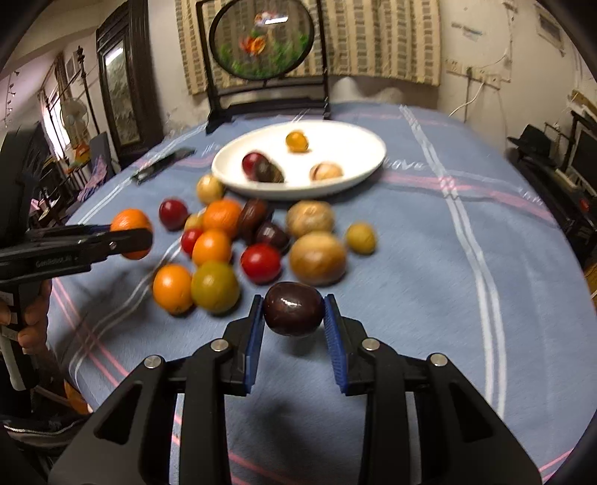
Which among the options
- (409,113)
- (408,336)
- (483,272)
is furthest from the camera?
(409,113)

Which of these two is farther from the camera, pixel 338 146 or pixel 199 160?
pixel 199 160

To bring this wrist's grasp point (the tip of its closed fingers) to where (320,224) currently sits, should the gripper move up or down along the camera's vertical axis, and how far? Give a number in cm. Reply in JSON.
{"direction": "up", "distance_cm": 5.3}

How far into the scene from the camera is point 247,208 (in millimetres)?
207

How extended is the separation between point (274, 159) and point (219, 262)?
22.9 centimetres

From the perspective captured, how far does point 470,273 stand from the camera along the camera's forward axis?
159 mm

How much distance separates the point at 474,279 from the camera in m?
0.154

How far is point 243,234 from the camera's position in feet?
0.686

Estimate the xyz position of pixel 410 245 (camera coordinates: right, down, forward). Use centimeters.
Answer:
(10.8, 0.2, 19.5)

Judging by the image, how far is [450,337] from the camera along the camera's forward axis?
12.6cm

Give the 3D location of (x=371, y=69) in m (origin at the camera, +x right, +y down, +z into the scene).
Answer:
(0.358, -0.820, 0.809)

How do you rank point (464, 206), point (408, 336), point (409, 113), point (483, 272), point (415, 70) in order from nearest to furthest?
point (408, 336) → point (483, 272) → point (464, 206) → point (409, 113) → point (415, 70)

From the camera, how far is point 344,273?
0.602 ft

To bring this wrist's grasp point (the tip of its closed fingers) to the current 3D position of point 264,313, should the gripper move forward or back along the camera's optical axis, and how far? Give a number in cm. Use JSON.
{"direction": "back", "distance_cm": 2.3}

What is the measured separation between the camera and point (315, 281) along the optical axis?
0.555 ft

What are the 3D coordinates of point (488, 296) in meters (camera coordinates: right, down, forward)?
(0.162, 0.045, 0.138)

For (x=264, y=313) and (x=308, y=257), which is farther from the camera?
(x=308, y=257)

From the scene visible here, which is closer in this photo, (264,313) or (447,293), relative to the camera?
(264,313)

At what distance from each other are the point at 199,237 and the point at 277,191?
93mm

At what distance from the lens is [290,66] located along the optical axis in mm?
475

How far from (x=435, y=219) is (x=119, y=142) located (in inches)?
85.01

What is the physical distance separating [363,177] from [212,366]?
9.62 inches

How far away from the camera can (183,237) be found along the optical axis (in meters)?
0.209

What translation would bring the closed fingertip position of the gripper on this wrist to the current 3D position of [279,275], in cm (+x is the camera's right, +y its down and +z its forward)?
(-1.4, -1.0, 6.0)

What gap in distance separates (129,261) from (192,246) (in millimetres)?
102

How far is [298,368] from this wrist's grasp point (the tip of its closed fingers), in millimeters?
43
